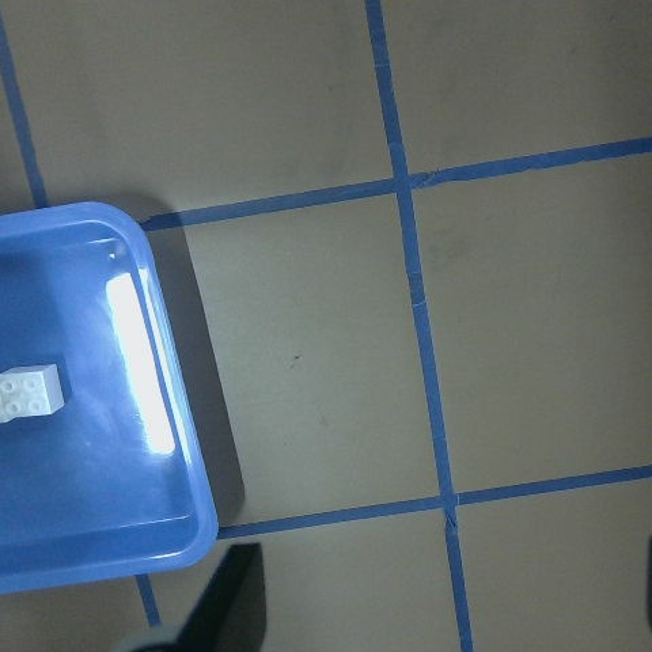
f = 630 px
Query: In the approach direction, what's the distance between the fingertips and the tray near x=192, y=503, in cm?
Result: 31.1 centimetres
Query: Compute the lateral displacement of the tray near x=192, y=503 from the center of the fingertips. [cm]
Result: Left: 17.5 centimetres
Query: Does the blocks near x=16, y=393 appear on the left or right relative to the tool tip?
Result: Left
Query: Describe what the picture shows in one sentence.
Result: A blue plastic tray holding a small white block sits on a beige surface marked with a grid of blue tape, with dark gripper parts at the edges of the view.
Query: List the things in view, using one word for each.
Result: Tray, block, tape, floor, gripper
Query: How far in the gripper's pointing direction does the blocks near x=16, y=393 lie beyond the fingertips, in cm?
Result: 27.7 centimetres
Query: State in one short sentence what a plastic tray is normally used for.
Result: It is used for holding or carrying items.
